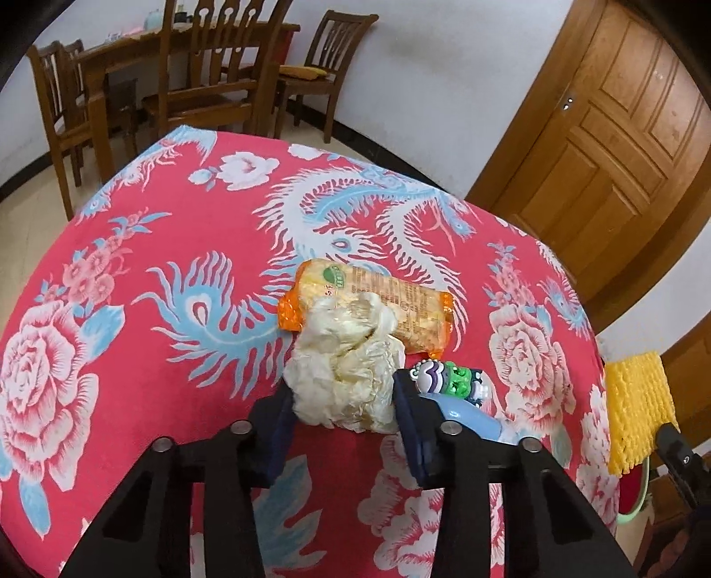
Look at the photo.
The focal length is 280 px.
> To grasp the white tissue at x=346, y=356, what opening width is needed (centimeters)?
about 4.5 cm
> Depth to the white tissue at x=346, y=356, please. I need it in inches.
about 4.0 in
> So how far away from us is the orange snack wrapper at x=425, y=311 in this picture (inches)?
about 6.2 in
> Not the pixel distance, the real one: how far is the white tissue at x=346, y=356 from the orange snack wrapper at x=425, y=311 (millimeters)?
about 74 mm
